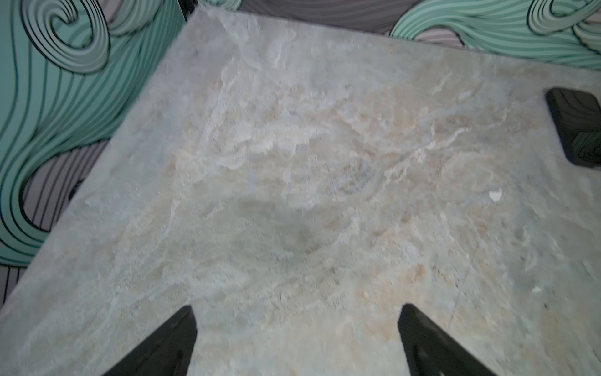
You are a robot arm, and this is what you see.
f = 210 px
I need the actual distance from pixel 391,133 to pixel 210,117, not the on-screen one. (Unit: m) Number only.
0.285
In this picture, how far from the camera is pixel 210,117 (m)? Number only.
0.331
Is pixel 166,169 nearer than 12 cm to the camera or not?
no
